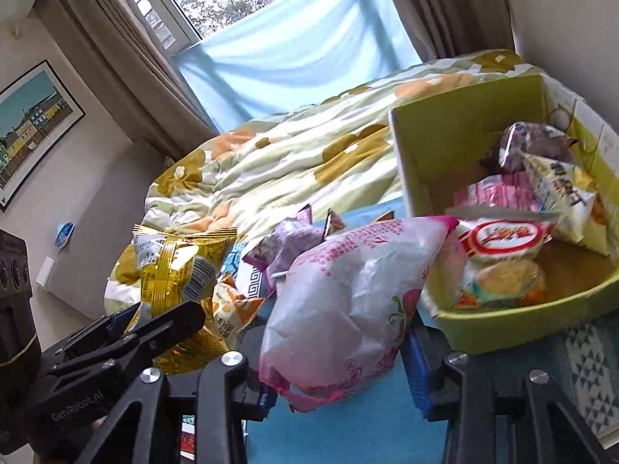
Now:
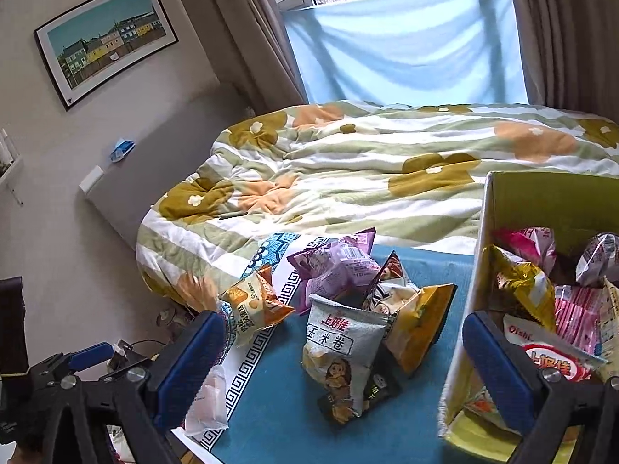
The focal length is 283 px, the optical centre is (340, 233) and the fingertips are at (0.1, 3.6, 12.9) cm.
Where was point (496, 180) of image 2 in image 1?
[397, 114]
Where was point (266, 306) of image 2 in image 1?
[238, 305]
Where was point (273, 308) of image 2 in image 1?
[244, 304]
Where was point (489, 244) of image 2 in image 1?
[411, 169]
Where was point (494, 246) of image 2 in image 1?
[417, 171]
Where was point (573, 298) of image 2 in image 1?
[502, 182]
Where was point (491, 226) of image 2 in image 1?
[407, 153]
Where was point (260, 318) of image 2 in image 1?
[237, 319]
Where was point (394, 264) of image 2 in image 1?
[334, 219]
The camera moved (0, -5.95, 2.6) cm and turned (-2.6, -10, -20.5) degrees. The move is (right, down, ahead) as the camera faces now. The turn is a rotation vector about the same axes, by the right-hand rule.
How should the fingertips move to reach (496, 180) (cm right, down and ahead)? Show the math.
Match in image 1: (397, 114)
Lens distortion: large, but it mostly cancels out here
With the camera's turn undone = (397, 114) rotated by (2.6, 10, 20.5) degrees = (496, 130)
Shift in y = 130 − 180 = -50 px
Pixels from centre = 130 − 233 = -103 px
Depth = (focal length × move down − pixels from centre × move ahead) ÷ shift = (283 × (-5.95) − (-103) × 2.6) ÷ (-50) = (-1683.85 − (-267.8)) ÷ (-50) = -1416.05 ÷ (-50) = 28.3 cm
Right of the camera ≈ 17.8 cm
Down from the camera ≈ -6.0 cm
Offset = (right, down, depth) − fingertips = (17.8, -6.0, 28.3) − (0.1, 3.6, 12.9) = (17.7, -9.6, 15.4) cm
Is that point where the fingertips would close? no
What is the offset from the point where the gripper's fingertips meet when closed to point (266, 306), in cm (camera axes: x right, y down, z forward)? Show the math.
Match in image 1: (238, 305)
Lens distortion: small
With the camera's turn undone = (238, 305) rotated by (2.6, 10, 20.5) degrees = (275, 259)
Shift in y = 259 − 306 = -47 px
Pixels from centre = 259 − 233 = 26 px
Depth = (focal length × move down − pixels from centre × move ahead) ÷ shift = (283 × (-5.95) − 26 × 2.6) ÷ (-47) = (-1683.85 − 67.6) ÷ (-47) = -1751.45 ÷ (-47) = 37.3 cm
Right of the camera ≈ -10.2 cm
Down from the camera ≈ 10.0 cm
Offset = (right, down, depth) − fingertips = (-10.2, 10.0, 37.3) − (0.1, 3.6, 12.9) = (-10.3, 6.4, 24.4) cm
Is that point where the fingertips would close? no
